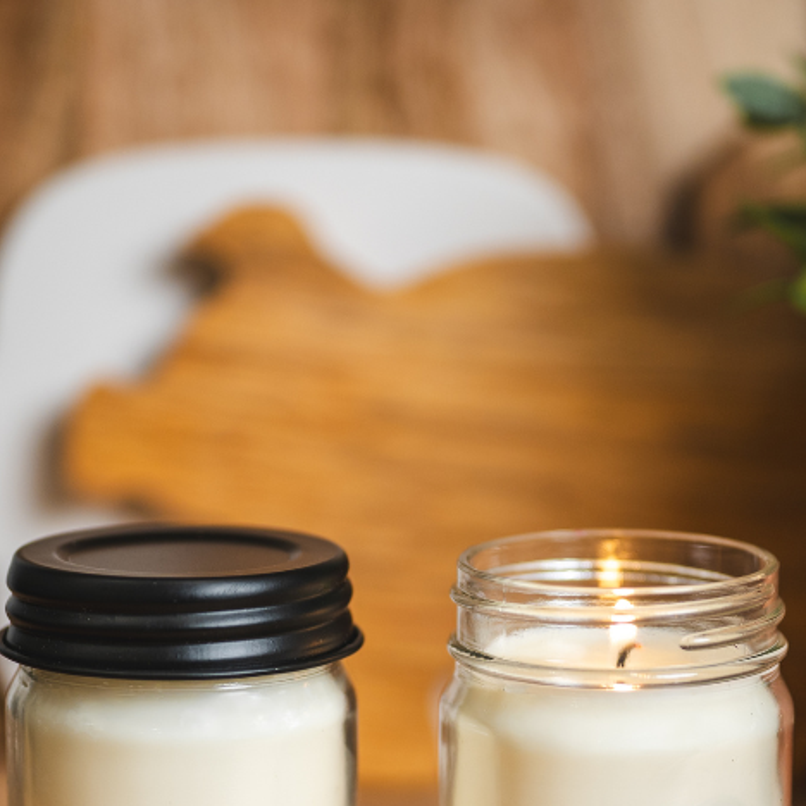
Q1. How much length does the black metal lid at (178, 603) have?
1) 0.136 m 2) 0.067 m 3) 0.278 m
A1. 2

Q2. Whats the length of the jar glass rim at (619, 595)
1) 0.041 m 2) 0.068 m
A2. 2

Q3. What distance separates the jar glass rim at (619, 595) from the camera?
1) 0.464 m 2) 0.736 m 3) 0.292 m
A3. 1

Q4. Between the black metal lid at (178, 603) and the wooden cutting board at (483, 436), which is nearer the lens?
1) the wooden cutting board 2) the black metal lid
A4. 2

